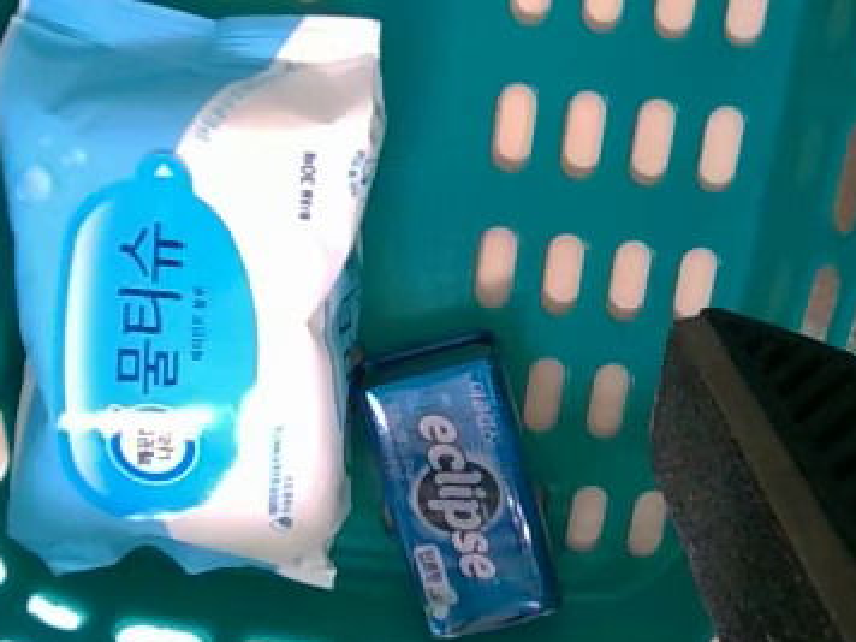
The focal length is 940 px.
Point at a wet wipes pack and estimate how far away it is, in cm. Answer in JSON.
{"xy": [188, 155], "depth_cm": 19.8}
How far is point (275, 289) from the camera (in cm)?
20.2
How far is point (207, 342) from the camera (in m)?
0.205
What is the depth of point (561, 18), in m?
0.234
